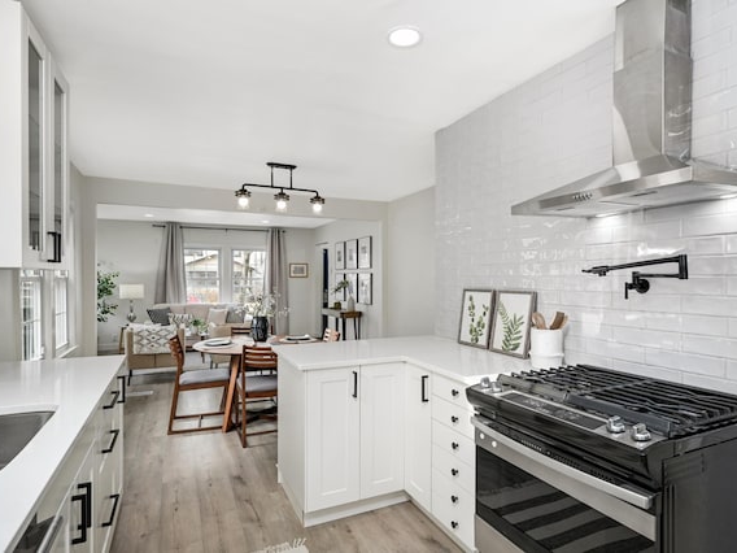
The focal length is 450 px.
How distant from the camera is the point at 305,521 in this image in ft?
8.27

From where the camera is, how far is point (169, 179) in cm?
517

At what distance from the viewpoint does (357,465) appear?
257 cm

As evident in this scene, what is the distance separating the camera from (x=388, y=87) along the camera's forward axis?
8.89ft

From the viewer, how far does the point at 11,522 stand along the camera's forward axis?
34.3 inches

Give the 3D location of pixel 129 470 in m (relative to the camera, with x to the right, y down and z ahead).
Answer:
(-1.72, 1.39, 3.28)

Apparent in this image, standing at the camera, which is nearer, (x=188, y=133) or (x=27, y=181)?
(x=27, y=181)

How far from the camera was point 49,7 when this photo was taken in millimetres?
1931

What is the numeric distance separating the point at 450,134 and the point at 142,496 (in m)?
3.20

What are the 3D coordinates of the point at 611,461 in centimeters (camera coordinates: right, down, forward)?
(71, 54, 130)

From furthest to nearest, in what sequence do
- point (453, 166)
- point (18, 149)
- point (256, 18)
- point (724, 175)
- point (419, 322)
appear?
point (419, 322) > point (453, 166) > point (256, 18) > point (18, 149) > point (724, 175)

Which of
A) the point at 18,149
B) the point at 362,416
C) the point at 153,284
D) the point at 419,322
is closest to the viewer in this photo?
the point at 18,149

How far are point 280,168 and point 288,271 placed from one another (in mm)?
5865

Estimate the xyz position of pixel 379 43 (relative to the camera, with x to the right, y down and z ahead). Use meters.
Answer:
(0.05, -1.13, 2.20)

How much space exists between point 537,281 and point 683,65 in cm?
117

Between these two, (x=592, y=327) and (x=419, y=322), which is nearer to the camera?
(x=592, y=327)

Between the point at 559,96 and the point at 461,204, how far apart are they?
985 millimetres

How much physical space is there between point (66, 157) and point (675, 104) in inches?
110

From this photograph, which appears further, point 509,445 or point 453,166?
point 453,166

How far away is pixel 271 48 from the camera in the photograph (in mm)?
2262

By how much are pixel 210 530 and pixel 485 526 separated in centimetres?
153

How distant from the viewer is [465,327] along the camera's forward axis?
3.00 metres

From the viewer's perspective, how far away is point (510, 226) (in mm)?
2700
